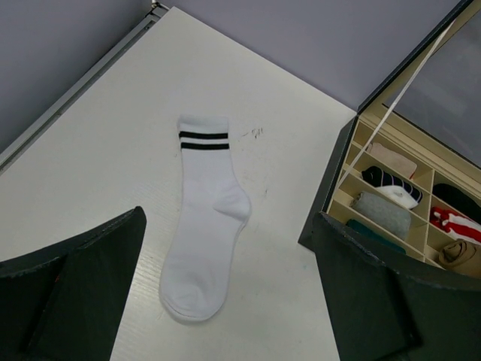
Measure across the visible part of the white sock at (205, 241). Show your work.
Actual size ≈ 28.6 cm
Opposite edges: (197, 320), (220, 117)
Size in pixels = sqrt((220 - 197)^2 + (320 - 117)^2) = 204 px
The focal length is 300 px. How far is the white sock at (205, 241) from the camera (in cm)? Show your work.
Depth = focal length * actual size / size in pixels = 300 * 28.6 / 204 = 42.1 cm
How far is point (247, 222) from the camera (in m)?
0.41
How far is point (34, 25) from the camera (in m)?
0.35
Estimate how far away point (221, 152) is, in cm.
43.6
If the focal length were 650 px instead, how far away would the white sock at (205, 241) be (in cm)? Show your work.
Depth = focal length * actual size / size in pixels = 650 * 28.6 / 204 = 91.1 cm
